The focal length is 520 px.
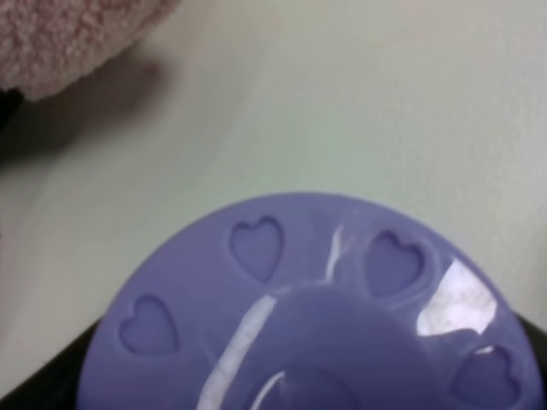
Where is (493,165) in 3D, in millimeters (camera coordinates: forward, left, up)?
(134, -55, 11)

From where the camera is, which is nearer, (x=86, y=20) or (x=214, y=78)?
(x=86, y=20)

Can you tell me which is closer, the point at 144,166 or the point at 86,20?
the point at 86,20

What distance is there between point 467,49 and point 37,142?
12.4 centimetres

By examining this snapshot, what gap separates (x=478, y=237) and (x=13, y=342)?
0.122 metres

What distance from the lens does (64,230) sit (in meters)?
0.143

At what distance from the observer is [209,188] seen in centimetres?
14.1

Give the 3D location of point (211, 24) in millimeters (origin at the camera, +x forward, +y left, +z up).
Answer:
(154, 20, 54)

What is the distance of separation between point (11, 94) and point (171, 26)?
0.051m

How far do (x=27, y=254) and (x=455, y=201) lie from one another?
114mm

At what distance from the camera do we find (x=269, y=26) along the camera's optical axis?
5.97 inches

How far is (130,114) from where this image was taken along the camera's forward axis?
0.150 metres

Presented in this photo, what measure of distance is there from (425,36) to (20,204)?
0.122 metres

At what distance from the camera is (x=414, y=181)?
0.135 meters

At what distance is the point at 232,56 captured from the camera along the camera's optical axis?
0.151 meters

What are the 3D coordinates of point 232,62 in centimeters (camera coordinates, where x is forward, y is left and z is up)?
(15.0, 1.3, 4.2)

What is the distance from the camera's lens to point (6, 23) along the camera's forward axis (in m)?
0.098

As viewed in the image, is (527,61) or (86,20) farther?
(527,61)

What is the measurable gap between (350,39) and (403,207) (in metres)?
0.051

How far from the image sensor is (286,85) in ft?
0.480

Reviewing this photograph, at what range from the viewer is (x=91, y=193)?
0.145 metres
